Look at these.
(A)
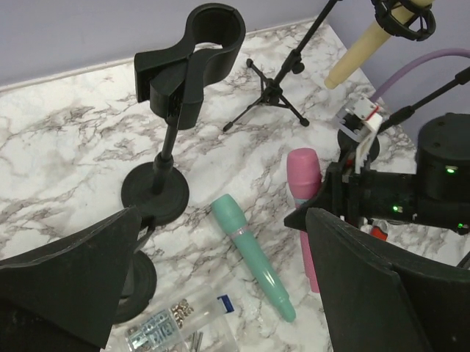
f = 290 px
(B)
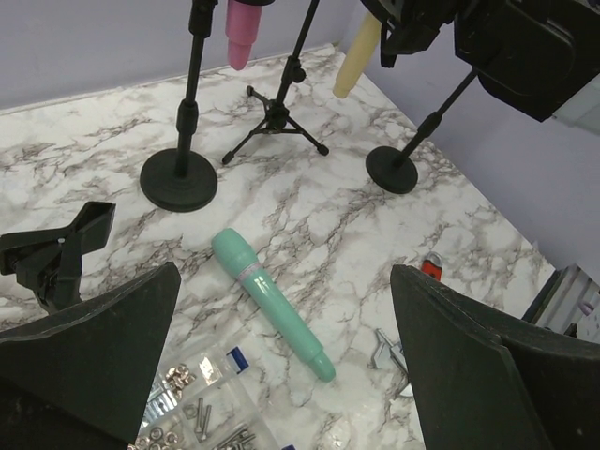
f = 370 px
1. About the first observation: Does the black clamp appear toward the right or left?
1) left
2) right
2
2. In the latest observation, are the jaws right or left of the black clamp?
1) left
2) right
2
